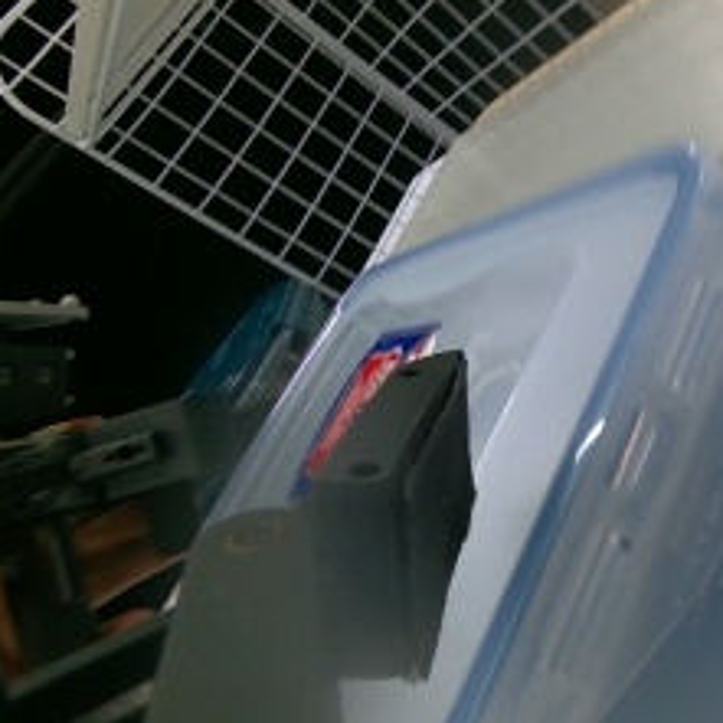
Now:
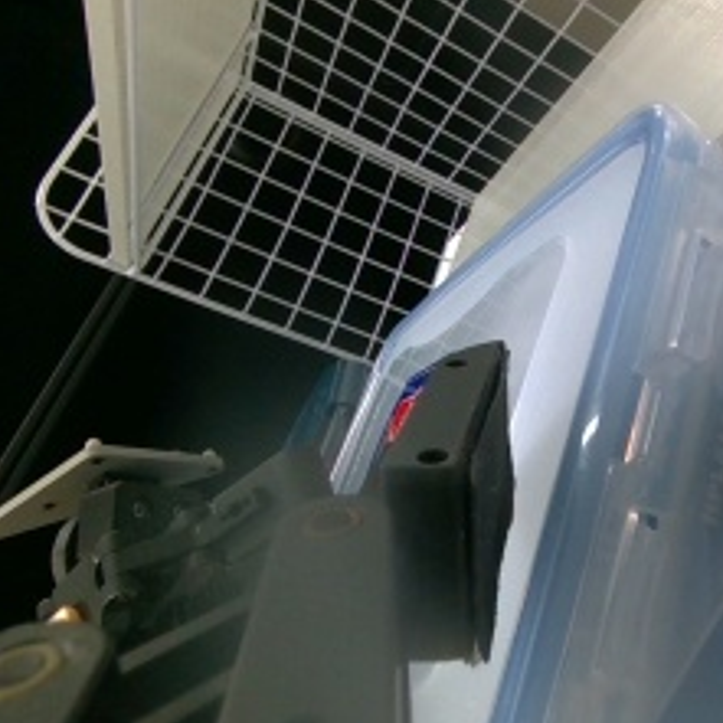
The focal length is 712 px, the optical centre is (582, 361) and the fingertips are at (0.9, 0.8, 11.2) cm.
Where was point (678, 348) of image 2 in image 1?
[679, 389]
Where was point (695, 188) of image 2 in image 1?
[718, 240]
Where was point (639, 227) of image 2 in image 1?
[661, 267]
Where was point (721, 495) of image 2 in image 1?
[689, 525]
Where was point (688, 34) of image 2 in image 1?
[709, 40]
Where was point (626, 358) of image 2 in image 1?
[631, 391]
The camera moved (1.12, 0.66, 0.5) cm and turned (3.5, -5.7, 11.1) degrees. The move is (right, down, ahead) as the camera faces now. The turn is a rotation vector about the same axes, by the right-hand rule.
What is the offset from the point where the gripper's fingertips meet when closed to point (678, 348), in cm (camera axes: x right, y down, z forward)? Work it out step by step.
In image 1: (679, 389)
Lens distortion: small
With the camera's turn undone = (679, 389) rotated by (-3.5, 5.7, -11.1) degrees = (760, 407)
Disparity in x = 760 - 678 = 82 px
Pixels from centre = 760 - 582 = 178 px
Depth = (focal length × move right - pixels from centre × move ahead) / disparity = (712 × 1.12 - 178 × 0.5) / 82 = (797.44 - 89) / 82 = 708.44 / 82 = 8.6 cm
Right of the camera = (x - centre x) × depth / focal length = (678 - 582) × 8.6 / 712 = 1.2 cm
Down from the camera = (y - centre y) × depth / focal length = (348 - 361) × 8.6 / 712 = -0.2 cm
Offset = (right, down, depth) - fingertips = (1.2, -0.2, 8.6) - (0.9, 0.8, 11.2) = (0.3, -1.0, -2.6) cm
Between the fingers? maybe
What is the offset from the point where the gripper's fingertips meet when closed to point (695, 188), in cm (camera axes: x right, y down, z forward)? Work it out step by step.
In image 1: (718, 240)
Lens distortion: small
With the camera's turn undone = (718, 240) rotated by (-3.5, 5.7, -11.1) degrees = (769, 251)
Disparity in x = 769 - 695 = 74 px
Pixels from centre = 769 - 582 = 187 px
Depth = (focal length × move right - pixels from centre × move ahead) / disparity = (712 × 1.12 - 187 × 0.5) / 74 = (797.44 - 93.5) / 74 = 703.94 / 74 = 9.5 cm
Right of the camera = (x - centre x) × depth / focal length = (695 - 582) × 9.5 / 712 = 1.5 cm
Down from the camera = (y - centre y) × depth / focal length = (188 - 361) × 9.5 / 712 = -2.3 cm
Offset = (right, down, depth) - fingertips = (1.5, -2.3, 9.5) - (0.9, 0.8, 11.2) = (0.6, -3.1, -1.7) cm
Between the fingers? no
